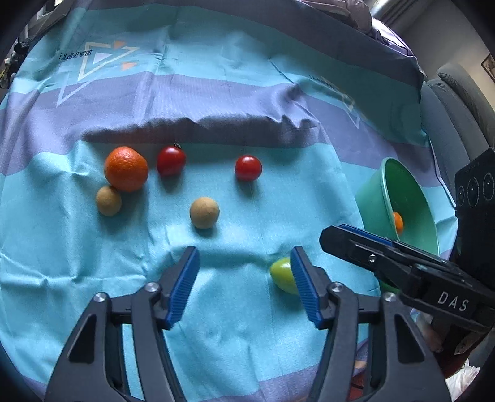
[INFO] width of the tan ball seen at (205, 211) in scene (cm): 2.5
[INFO] range to the small red tomato seen at (248, 166) (cm): 18.7
[INFO] width of the small red tomato seen at (248, 166) in scene (cm): 2.7
